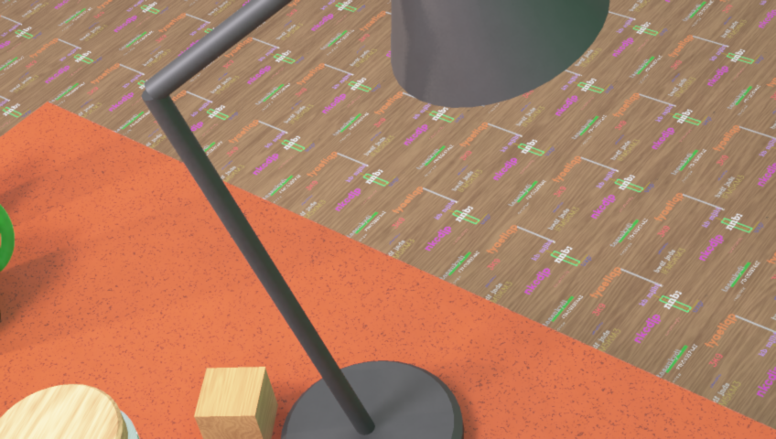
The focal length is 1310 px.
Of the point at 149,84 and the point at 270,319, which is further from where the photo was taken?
the point at 270,319

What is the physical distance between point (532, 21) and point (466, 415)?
329 millimetres

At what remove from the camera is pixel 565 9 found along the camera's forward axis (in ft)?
1.967

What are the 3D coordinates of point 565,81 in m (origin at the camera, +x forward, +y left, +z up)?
(2.348, -0.317, 0.247)

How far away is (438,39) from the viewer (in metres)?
0.602

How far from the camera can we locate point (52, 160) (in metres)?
1.103

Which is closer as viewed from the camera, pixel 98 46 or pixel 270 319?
pixel 270 319

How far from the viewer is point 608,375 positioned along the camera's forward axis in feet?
2.779

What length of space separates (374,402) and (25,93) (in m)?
1.915

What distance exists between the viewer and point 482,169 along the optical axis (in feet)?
7.249

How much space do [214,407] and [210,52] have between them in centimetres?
29.1

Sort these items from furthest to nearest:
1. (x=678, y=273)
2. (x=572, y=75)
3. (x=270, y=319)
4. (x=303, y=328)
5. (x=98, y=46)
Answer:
(x=98, y=46) → (x=572, y=75) → (x=678, y=273) → (x=270, y=319) → (x=303, y=328)

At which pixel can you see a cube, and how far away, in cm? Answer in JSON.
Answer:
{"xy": [236, 404], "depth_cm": 82.5}

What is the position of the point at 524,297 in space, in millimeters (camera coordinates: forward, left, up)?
(1983, -207, -118)

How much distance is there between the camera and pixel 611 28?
2442 millimetres

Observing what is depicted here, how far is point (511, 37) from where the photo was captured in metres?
0.593

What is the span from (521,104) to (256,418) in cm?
156.8

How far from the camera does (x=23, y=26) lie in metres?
2.760
